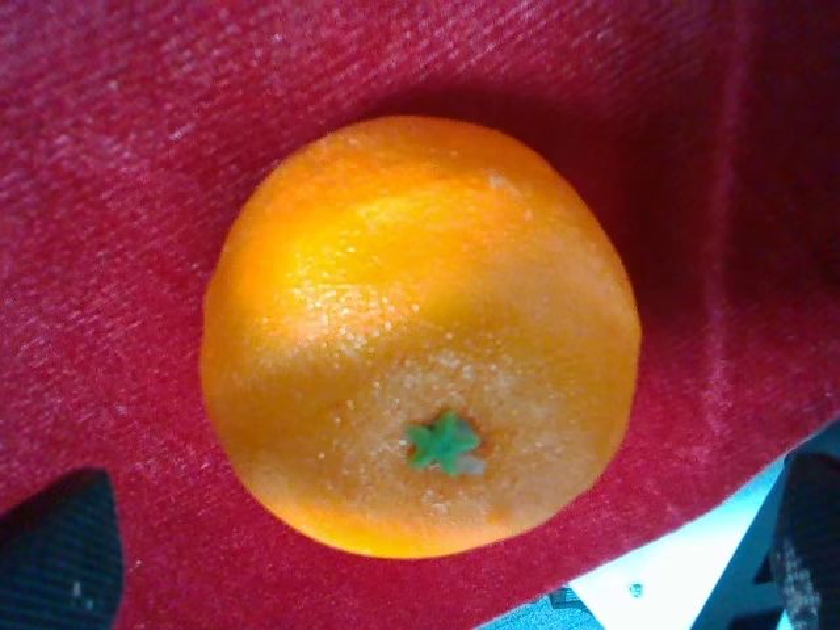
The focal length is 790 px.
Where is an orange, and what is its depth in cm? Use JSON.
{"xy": [421, 341], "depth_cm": 10.8}
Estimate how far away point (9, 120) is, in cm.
13.7
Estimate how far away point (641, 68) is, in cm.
14.6
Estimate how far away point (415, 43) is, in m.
0.139
